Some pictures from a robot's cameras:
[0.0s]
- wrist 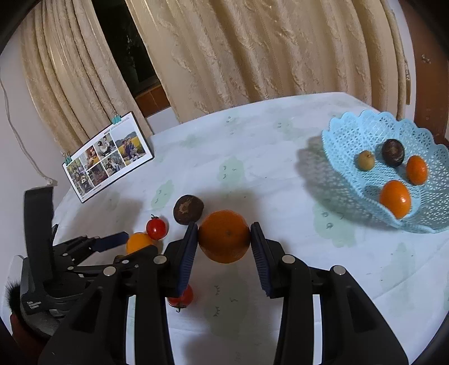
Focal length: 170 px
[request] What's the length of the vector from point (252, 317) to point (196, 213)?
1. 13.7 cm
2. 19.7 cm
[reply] 1.
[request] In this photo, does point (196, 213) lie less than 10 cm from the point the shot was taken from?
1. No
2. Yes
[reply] 1.
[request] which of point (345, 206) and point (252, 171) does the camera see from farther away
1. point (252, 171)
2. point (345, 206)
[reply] 1.
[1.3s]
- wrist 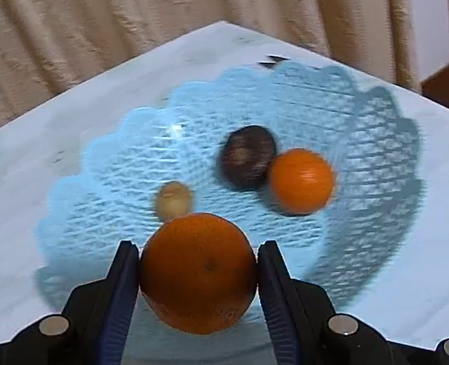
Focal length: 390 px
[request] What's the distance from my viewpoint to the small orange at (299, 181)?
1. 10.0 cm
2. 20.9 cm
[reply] 2.
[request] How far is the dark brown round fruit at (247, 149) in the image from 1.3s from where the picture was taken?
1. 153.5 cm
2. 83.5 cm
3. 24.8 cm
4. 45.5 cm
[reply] 3.
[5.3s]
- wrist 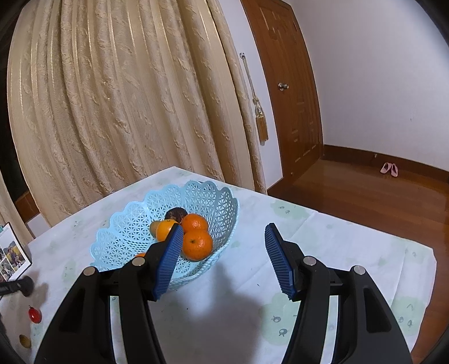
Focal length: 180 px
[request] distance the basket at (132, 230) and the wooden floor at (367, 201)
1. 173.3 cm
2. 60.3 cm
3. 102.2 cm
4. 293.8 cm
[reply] 1.
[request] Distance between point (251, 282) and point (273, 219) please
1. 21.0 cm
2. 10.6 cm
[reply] 2.
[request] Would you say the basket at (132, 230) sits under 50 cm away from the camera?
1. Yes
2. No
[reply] 1.
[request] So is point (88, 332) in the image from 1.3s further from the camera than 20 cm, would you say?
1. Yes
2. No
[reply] 2.
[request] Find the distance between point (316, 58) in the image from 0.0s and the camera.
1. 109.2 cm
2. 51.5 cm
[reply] 2.
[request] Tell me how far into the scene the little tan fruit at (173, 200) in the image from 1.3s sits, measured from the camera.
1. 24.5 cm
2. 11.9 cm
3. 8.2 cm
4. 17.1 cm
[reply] 1.
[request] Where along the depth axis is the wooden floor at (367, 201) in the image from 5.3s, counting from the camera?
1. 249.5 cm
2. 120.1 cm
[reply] 2.
